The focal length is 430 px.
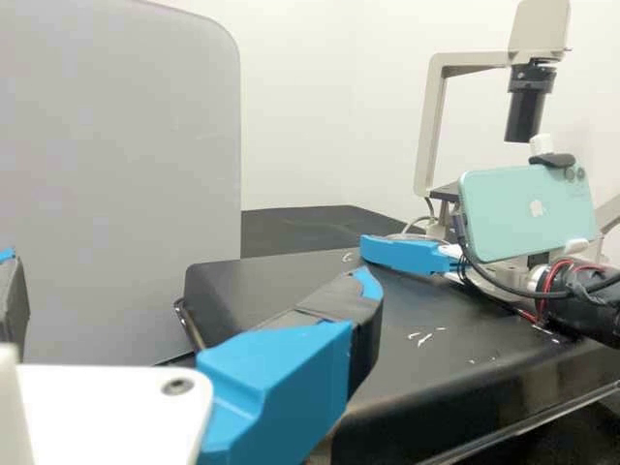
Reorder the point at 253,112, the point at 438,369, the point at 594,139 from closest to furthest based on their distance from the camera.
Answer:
the point at 438,369 → the point at 594,139 → the point at 253,112

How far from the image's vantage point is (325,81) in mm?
1398

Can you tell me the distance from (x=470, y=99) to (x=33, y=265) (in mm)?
1062

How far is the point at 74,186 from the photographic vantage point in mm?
411

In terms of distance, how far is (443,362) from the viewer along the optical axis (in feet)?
0.973

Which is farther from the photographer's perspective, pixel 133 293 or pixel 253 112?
pixel 253 112

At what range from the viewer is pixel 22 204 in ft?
1.280

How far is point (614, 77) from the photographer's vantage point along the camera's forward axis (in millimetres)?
858

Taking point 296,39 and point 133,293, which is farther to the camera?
point 296,39

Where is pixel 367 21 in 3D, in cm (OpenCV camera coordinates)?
(18.8, -67.0, 138.0)

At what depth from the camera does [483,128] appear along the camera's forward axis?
3.640 feet

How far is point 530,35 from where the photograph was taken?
24.26 inches

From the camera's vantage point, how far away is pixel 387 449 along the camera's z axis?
0.833 ft

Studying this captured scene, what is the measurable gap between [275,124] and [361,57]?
0.367 metres

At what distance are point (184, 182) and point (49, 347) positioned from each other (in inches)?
8.20

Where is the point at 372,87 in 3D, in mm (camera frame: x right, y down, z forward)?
(206, -467, 1386)

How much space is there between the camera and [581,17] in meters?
0.896

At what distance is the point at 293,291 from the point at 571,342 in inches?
8.99

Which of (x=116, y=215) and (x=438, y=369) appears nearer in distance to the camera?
(x=438, y=369)

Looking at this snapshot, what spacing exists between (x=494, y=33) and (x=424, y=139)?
20.59 inches

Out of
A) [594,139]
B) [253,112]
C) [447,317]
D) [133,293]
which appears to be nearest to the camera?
[447,317]

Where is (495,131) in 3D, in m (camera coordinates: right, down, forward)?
(0.466, -0.256, 1.087)

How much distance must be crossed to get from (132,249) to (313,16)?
1125 millimetres
